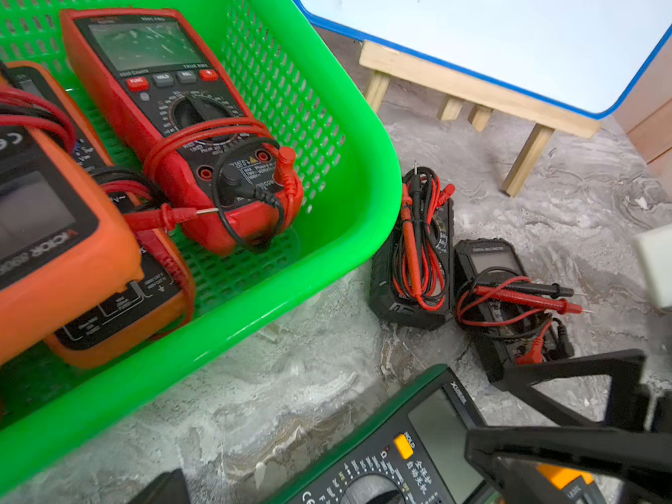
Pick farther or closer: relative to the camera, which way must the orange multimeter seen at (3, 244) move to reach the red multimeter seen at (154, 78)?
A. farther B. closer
A
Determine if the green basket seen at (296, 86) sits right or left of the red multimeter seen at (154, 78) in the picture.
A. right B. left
A
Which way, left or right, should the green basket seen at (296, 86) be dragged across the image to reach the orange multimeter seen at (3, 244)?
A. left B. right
A
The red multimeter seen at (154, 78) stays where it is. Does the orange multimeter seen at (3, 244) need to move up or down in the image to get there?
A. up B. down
A
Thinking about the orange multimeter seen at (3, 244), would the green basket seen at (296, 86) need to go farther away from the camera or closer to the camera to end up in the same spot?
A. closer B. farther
A
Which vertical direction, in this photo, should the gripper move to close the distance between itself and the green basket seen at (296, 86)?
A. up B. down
A
